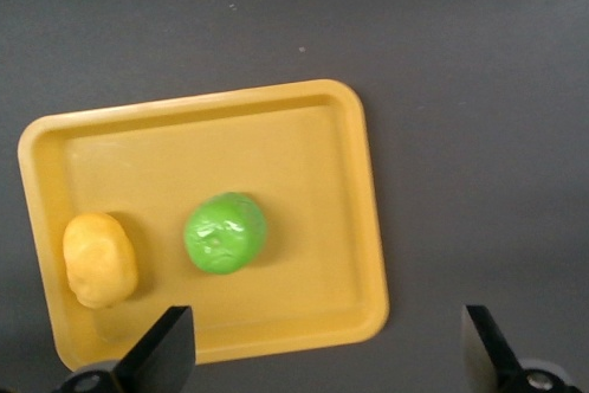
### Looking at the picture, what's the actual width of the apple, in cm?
7.8

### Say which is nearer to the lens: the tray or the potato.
potato

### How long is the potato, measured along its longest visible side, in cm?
8.6

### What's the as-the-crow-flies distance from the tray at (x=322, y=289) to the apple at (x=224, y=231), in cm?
13.1

